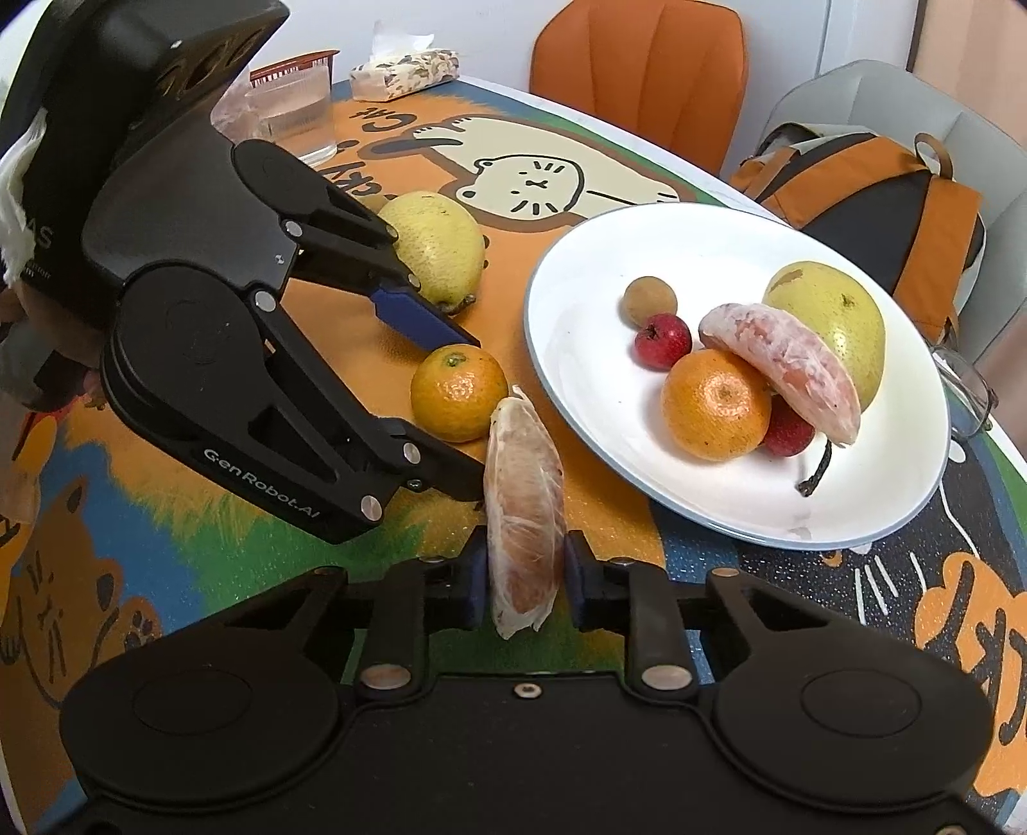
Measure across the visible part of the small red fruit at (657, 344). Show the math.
Physical span ≈ 2.7 cm
Opposite edges: (639, 360), (684, 322)
Apparent span = √((684 - 639)² + (360 - 322)²) = 59 px
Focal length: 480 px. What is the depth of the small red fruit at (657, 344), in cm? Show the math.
Distance = focal length × physical span / apparent span = 480 × 2.7 / 59 = 22.0 cm
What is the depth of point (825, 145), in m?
0.465
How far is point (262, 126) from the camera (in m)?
0.350
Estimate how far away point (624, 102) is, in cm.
87.7
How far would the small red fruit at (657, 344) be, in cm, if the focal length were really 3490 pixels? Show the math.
Distance = focal length × physical span / apparent span = 3490 × 2.7 / 59 = 159.7 cm
